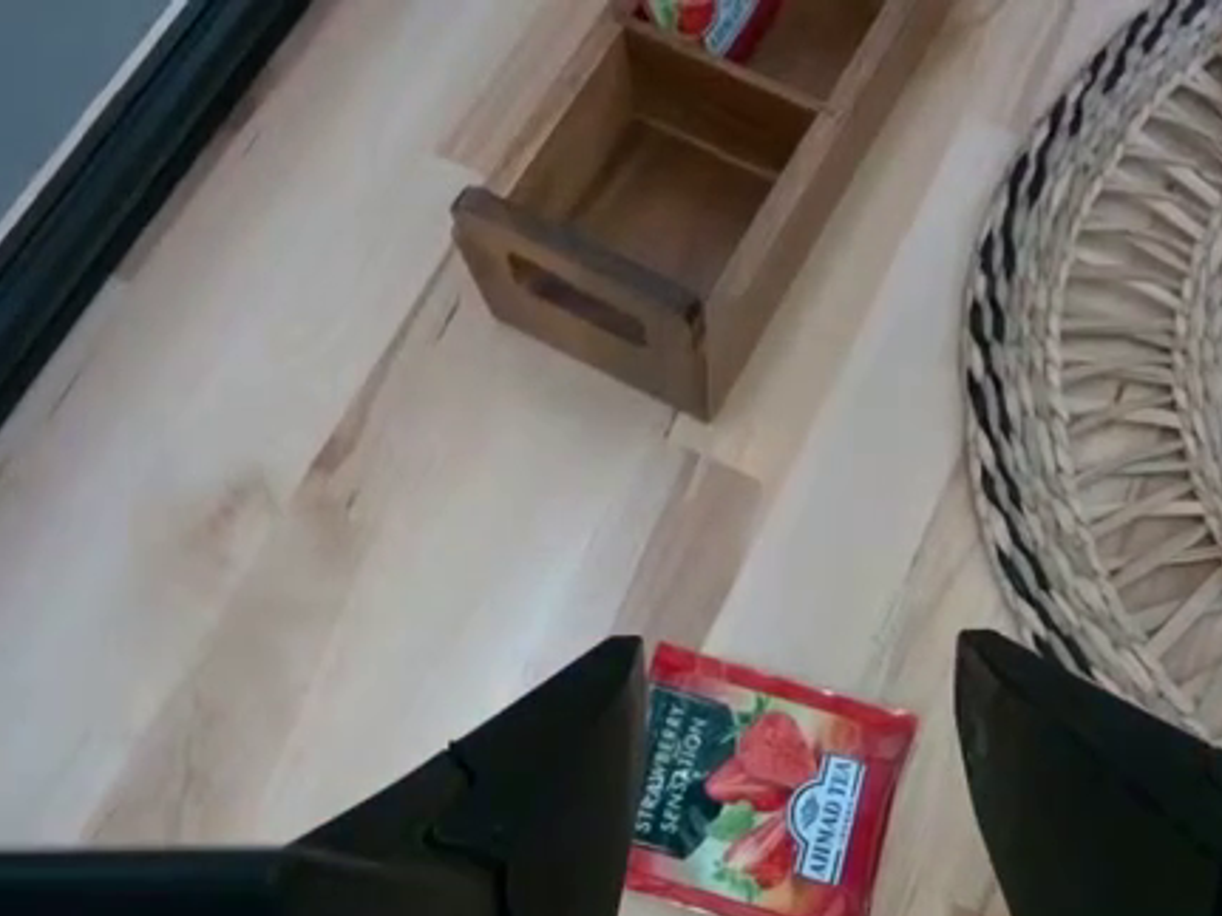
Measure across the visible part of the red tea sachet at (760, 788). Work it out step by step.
Real span ≈ 6.3 cm
Opposite edges: (725, 915), (791, 683)
Span in the image = √((791 - 725)² + (915 - 683)²) = 241 px
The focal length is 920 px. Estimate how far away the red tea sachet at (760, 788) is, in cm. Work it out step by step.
Distance from the camera = focal length · real span / span in the image = 920 · 6.3 / 241 = 24.0 cm
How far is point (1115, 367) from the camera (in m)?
0.279
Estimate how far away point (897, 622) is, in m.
0.262
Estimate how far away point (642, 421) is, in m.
0.279
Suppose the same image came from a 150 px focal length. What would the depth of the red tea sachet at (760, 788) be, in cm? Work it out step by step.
Distance from the camera = focal length · real span / span in the image = 150 · 6.3 / 241 = 3.9 cm
